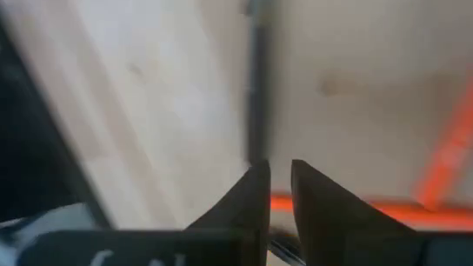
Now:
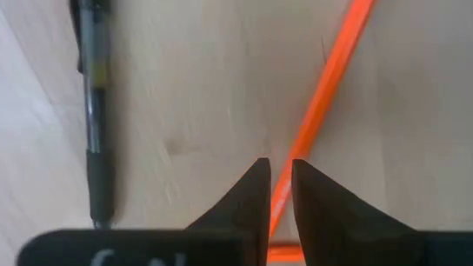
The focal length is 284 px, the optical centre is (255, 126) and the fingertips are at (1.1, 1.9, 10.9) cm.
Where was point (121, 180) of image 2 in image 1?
[270, 122]
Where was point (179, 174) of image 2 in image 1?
[327, 113]
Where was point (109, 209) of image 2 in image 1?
[258, 149]
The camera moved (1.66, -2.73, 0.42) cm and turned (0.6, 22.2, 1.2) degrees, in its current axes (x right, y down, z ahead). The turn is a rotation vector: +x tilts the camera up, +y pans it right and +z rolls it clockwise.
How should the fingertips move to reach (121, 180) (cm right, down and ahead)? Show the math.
Same point in image 1: (270, 122)
Lens distortion: small
With the camera's turn undone = (270, 122) rotated by (-0.6, -22.2, -1.2) degrees = (156, 126)
Parallax in y = 126 − 180 = -54 px
Pixels from centre = 126 − 126 = 0 px
Depth = (focal length × move down − pixels from centre × move ahead) / parallax = (284 × (-2.73) − 0 × 0.42) / (-54) = (-775.32 − 0) / (-54) = -775.32 / (-54) = 14.4 cm
Right of the camera = (x − centre x) × depth / focal length = (121 − 255) × 14.4 / 284 = -6.8 cm
Down from the camera = (y − centre y) × depth / focal length = (180 − 126) × 14.4 / 284 = 2.7 cm
Offset = (right, down, depth) − fingertips = (-6.8, 2.7, 14.4) − (1.1, 1.9, 10.9) = (-7.9, 0.8, 3.5) cm
Would closing now pinch that exact spot? no
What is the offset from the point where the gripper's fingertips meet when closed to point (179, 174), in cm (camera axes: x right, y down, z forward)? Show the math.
Same point in image 1: (327, 113)
Lens distortion: small
With the camera's turn undone = (327, 113) rotated by (-0.6, -22.2, -1.2) degrees = (215, 116)
Parallax in y = 116 − 174 = -58 px
Pixels from centre = 116 − 126 = -10 px
Depth = (focal length × move down − pixels from centre × move ahead) / parallax = (284 × (-2.73) − (-10) × 0.42) / (-58) = (-775.32 − (-4.2)) / (-58) = -771.12 / (-58) = 13.3 cm
Right of the camera = (x − centre x) × depth / focal length = (179 − 255) × 13.3 / 284 = -3.6 cm
Down from the camera = (y − centre y) × depth / focal length = (174 − 126) × 13.3 / 284 = 2.2 cm
Offset = (right, down, depth) − fingertips = (-3.6, 2.2, 13.3) − (1.1, 1.9, 10.9) = (-4.7, 0.3, 2.4) cm
Would closing now pinch that exact spot? no
